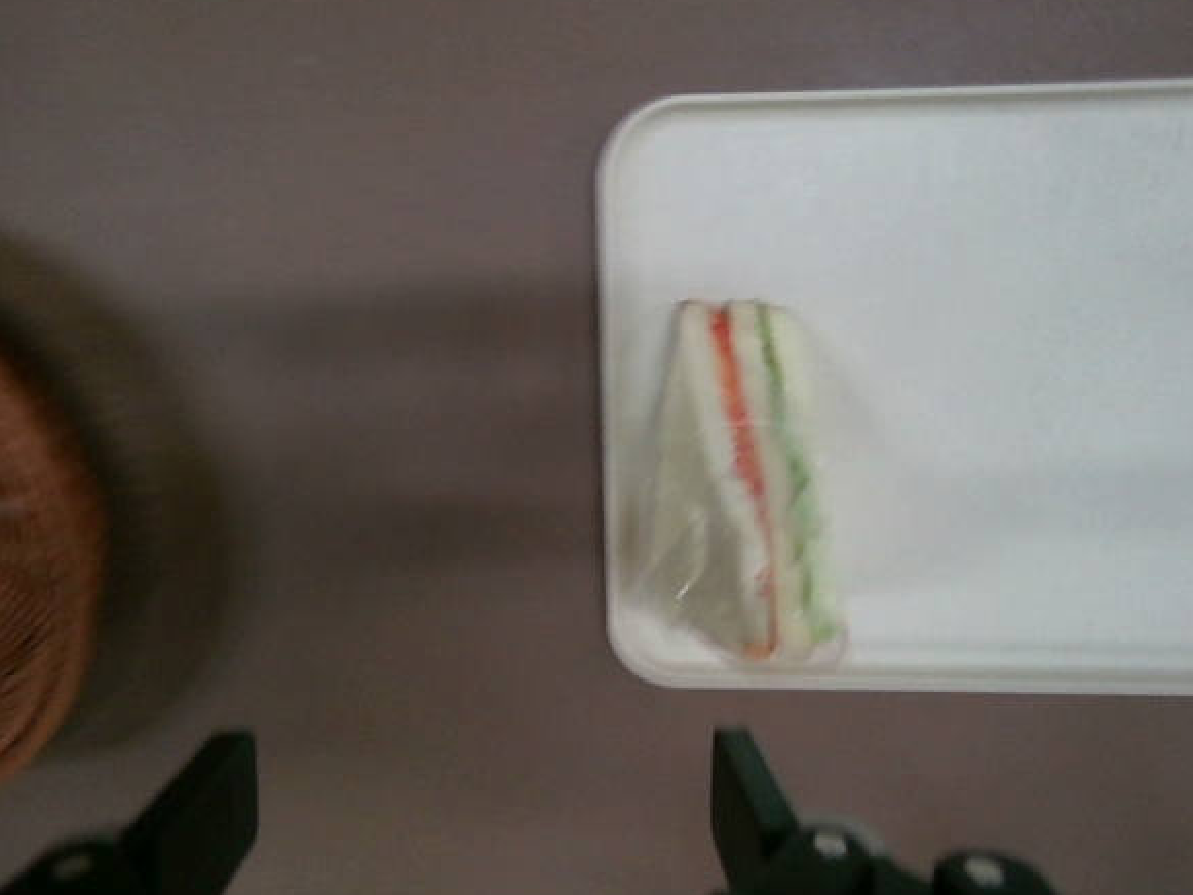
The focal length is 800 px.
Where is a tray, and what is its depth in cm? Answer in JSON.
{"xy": [1044, 228], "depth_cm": 32.9}
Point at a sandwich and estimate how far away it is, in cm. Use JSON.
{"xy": [750, 479], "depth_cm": 30.9}
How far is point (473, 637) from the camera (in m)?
0.40
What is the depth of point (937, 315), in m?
0.34
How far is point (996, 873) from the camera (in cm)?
9.6
